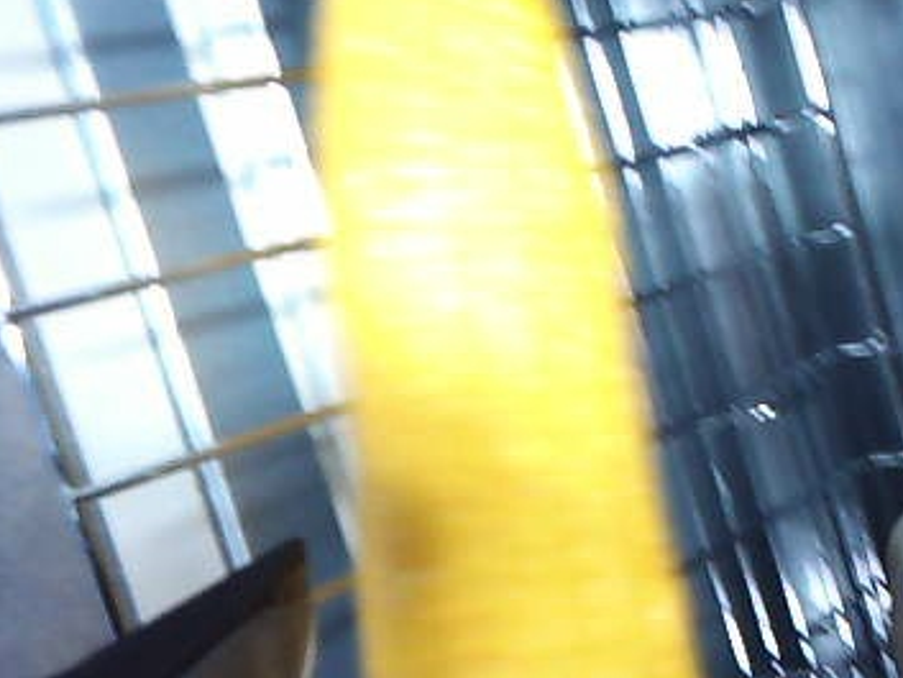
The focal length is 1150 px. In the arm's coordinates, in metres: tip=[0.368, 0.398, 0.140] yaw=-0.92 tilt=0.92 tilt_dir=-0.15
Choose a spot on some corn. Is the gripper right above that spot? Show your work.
Corn: pixel (500, 584)
Going straight down, the gripper lands at: (610, 572)
Offset right in the picture ≈ 0.000 m
Offset up in the picture ≈ -0.001 m
Picture right, in the arm's axes = (cos(yaw), sin(yaw)) = (cos(-0.92), sin(-0.92)) = (0.606, -0.796)
Picture up, in the arm's axes = (-sin(yaw), cos(yaw)) = (0.796, 0.606)
Move = offset right × picture right + offset up × picture up = 0.000 × (0.606, -0.796) + (-0.001) × (0.796, 0.606) = (-0.001, -0.001) m
Goal = tip + move = (0.368, 0.398) + (-0.001, -0.001) = (0.367, 0.397) m
Length of the move = √((-0.001)² + (-0.001)²) = 0.001 m
Lined up (within 0.02 m)? 0.001 < 0.02, so yes
